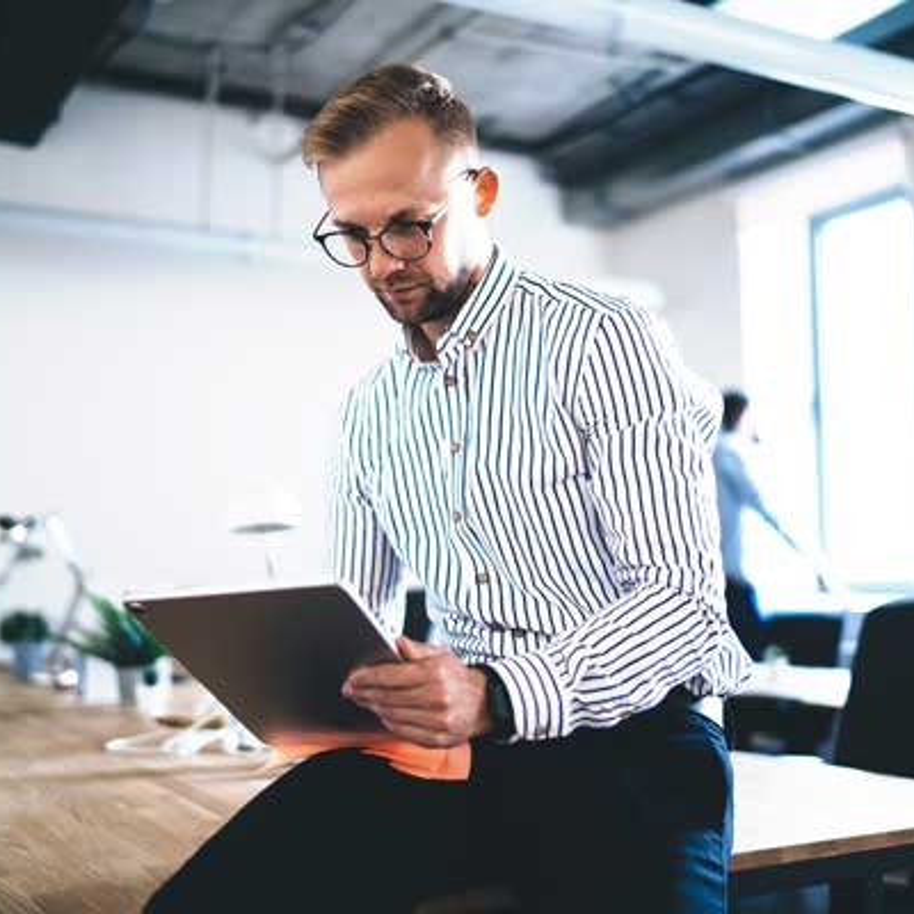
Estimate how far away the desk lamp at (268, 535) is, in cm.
248.8
